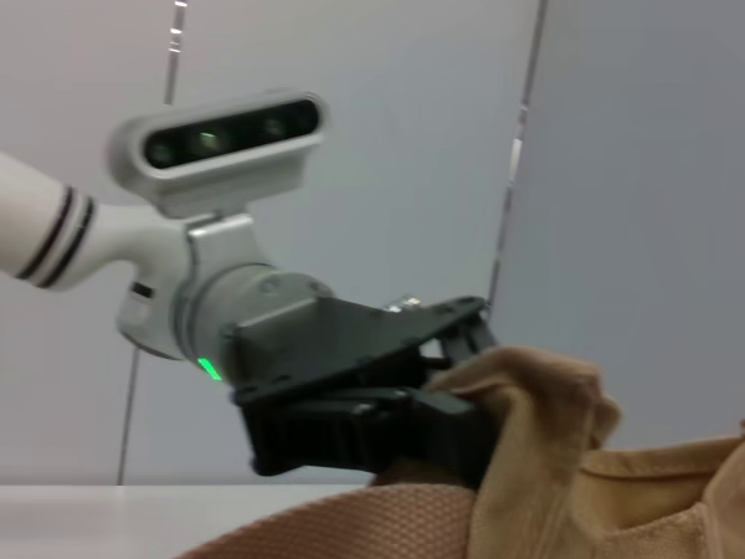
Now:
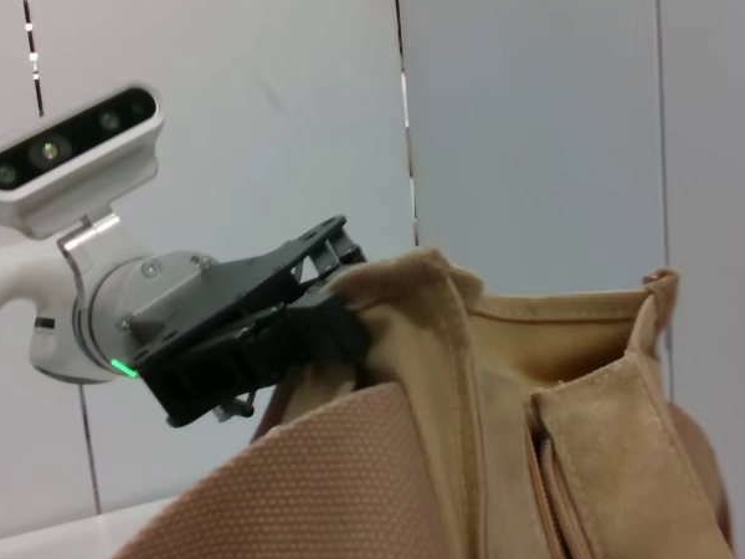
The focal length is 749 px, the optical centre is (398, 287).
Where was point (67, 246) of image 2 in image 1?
[193, 233]
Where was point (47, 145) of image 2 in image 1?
[207, 134]
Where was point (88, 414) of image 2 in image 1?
[136, 383]
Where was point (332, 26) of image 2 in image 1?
[466, 70]
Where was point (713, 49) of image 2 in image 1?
out of view
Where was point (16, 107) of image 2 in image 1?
[151, 74]
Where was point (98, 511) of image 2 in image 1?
[119, 480]
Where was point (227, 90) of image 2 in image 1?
[351, 106]
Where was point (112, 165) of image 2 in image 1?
[261, 168]
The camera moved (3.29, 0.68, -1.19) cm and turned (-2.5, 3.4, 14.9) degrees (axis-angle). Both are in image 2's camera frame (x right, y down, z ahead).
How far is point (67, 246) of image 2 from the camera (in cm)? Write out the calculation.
Match in image 1: (193, 233)
Lens distortion: small
Corrected for the turn = (193, 233) rotated by (2.5, -3.4, -14.9) degrees = (133, 261)
Shift in x = 133 - 67 = 66 px
Pixels from centre = 133 - 398 = -265 px
Depth = (focal length × move right - pixels from centre × move ahead) / shift = (749 × 3.29 - (-265) × (-1.19)) / 66 = (2464.21 - 315.35) / 66 = 2148.86 / 66 = 32.6 cm
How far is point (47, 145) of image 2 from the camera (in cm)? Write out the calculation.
Match in image 1: (207, 134)
Lens distortion: small
Corrected for the turn = (207, 134) rotated by (2.5, -3.4, -14.9) degrees = (119, 159)
Shift in x = 119 - 47 = 72 px
Pixels from centre = 119 - 398 = -279 px
Depth = (focal length × move right - pixels from centre × move ahead) / shift = (749 × 3.29 - (-279) × (-1.19)) / 72 = (2464.21 - 332.01) / 72 = 2132.2 / 72 = 29.6 cm
